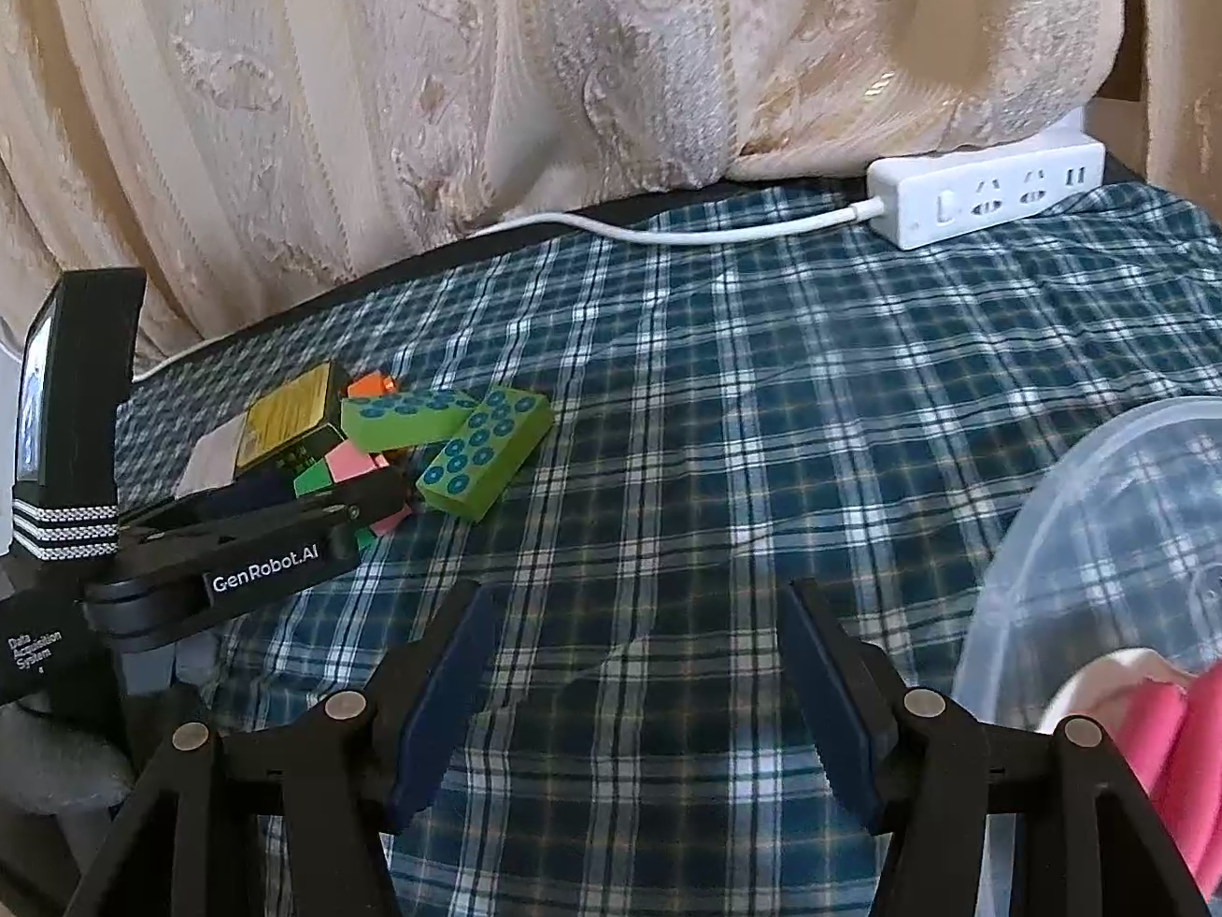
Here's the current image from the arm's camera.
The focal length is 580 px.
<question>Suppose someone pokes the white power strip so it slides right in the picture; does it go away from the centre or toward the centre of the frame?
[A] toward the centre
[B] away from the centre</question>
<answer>B</answer>
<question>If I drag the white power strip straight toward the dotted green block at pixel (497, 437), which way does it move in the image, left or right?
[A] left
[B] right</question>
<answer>A</answer>
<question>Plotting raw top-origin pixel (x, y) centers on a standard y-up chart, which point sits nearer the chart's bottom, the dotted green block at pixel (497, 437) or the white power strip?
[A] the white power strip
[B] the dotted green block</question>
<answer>A</answer>
